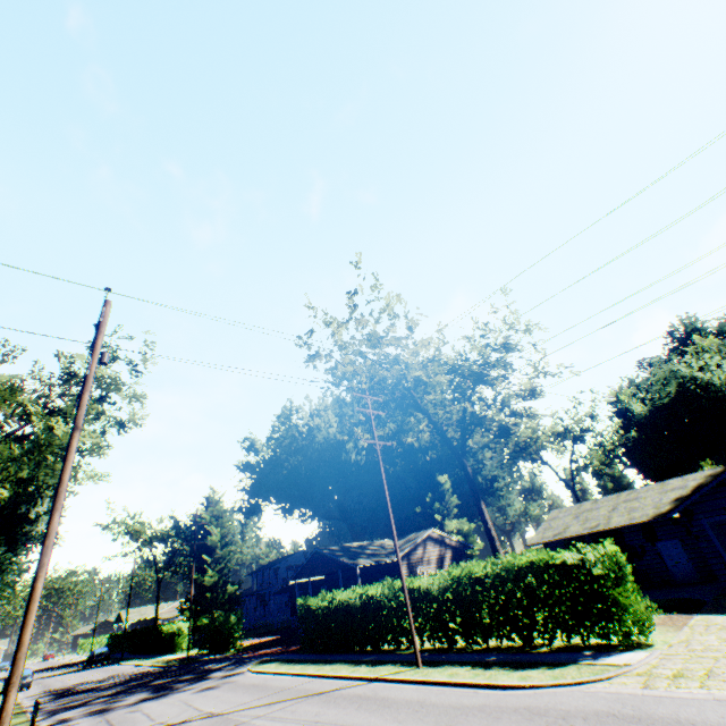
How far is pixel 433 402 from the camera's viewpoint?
4194cm

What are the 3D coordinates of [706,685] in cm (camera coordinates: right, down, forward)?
(745, 700, 788)

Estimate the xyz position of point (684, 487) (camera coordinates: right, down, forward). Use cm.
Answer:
(2115, 817, 2388)

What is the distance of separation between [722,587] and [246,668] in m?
25.8

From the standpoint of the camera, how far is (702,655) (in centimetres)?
972

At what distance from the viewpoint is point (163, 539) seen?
61.7 m

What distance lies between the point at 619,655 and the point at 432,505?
154ft

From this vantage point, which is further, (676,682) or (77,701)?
(77,701)

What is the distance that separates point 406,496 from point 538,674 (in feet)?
166

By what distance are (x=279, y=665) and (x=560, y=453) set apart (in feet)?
114

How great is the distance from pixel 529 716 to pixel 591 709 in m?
1.32

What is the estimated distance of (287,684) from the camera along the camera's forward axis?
1566cm

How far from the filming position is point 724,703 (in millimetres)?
7016

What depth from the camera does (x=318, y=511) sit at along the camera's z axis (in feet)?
192

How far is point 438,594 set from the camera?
53.9 ft

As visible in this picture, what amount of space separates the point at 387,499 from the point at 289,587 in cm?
3770

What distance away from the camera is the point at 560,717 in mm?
7777

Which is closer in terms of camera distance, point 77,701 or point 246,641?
point 77,701

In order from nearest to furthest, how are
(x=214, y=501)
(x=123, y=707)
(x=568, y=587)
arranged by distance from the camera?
(x=568, y=587) < (x=123, y=707) < (x=214, y=501)

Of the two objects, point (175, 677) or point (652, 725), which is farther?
point (175, 677)

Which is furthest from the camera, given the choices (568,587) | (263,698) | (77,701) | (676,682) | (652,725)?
(77,701)

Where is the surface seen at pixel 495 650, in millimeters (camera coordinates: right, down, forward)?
(5268, 11462, 14469)

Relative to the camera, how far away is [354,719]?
10.0 m
